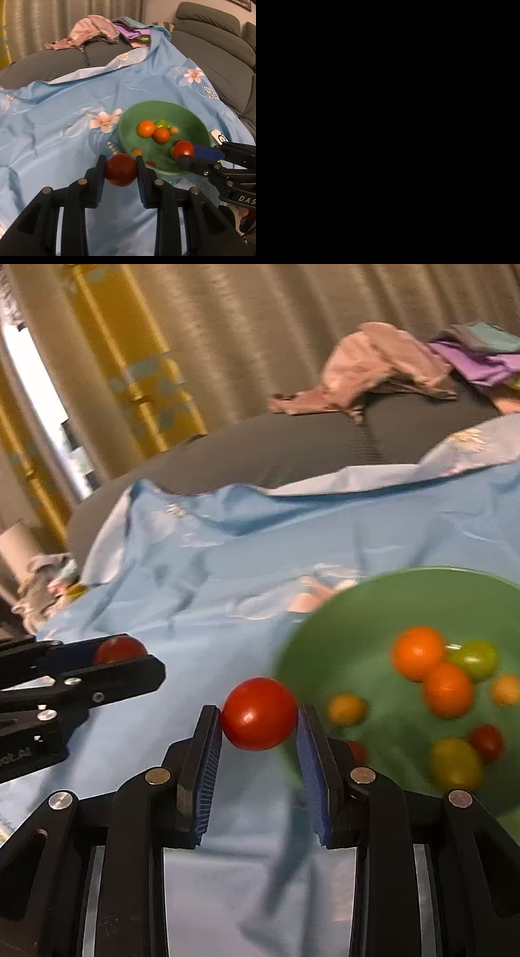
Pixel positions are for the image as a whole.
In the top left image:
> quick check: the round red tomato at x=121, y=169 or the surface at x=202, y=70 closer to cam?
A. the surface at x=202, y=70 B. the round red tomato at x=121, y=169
B
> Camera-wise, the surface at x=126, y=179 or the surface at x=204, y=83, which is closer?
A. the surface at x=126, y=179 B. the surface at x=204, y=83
A
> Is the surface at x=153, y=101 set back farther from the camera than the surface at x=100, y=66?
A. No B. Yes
A
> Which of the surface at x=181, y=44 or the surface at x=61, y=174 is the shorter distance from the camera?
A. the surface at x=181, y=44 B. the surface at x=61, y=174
B
